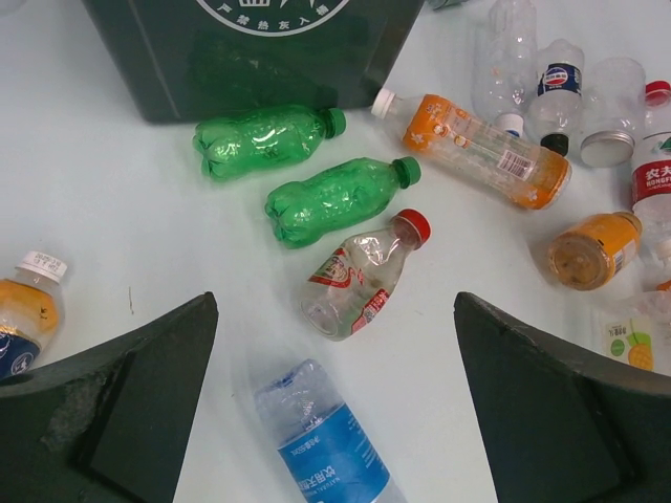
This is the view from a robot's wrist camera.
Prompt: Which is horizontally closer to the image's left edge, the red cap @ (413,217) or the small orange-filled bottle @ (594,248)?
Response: The red cap.

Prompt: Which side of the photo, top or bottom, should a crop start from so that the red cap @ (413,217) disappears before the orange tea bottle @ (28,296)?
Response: Top.

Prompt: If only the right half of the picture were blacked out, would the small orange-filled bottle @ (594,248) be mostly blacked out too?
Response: Yes.

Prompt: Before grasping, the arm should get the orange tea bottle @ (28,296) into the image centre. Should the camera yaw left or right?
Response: Left.

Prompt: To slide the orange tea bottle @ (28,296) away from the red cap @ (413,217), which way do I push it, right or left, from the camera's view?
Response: Left.

